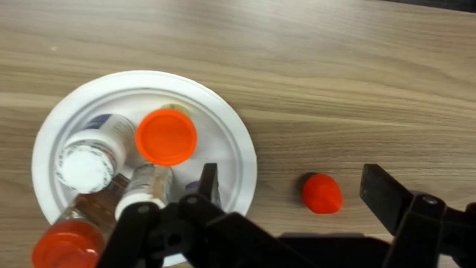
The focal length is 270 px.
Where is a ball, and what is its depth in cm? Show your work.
Location: (321, 194)
Opposite edges: (301, 194), (341, 194)
Apparent span = 341 − 301 = 40 px
Real span ≈ 4.3 cm
Distance from the camera = focal length × real span ÷ apparent span = 270 × 4.3 ÷ 40 = 29.0 cm
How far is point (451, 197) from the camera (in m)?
0.373
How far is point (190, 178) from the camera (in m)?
0.305
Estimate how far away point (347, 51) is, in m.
0.290
